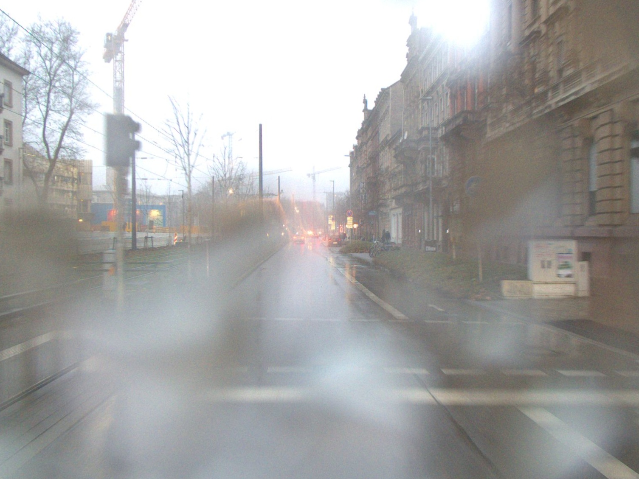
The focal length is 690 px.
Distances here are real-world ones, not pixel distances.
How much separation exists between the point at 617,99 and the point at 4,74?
49.9m

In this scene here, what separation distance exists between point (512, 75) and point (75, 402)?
1555cm

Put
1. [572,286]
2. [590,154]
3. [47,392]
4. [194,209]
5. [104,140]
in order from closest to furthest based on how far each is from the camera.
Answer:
1. [47,392]
2. [104,140]
3. [572,286]
4. [194,209]
5. [590,154]

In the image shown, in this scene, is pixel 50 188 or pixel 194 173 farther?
pixel 50 188

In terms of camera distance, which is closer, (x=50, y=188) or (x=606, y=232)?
(x=606, y=232)

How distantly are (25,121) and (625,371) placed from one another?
67366 mm

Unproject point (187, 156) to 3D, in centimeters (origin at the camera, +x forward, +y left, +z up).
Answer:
(1974, 381, 228)

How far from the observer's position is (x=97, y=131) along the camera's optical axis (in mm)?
10128

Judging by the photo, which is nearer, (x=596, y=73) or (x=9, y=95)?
(x=596, y=73)

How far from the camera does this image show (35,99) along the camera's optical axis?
6424cm

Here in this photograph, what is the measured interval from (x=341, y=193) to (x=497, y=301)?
47.0m

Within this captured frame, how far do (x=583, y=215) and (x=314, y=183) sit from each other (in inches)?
1584

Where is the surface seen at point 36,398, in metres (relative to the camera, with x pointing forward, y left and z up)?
(6.04, 2.48, -1.33)

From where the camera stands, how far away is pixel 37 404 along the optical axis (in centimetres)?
606

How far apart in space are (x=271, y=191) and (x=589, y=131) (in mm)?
32537

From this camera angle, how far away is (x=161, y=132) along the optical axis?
754 inches

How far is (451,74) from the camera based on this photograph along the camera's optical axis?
59.9 ft

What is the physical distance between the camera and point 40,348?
6177 mm

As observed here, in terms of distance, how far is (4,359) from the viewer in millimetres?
5460

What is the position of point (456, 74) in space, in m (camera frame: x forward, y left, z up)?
(18.35, -3.67, 4.23)

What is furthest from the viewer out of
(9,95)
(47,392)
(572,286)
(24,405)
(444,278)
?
(9,95)

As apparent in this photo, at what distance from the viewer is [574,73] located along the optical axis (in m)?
25.3

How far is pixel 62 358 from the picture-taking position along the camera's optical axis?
6948mm
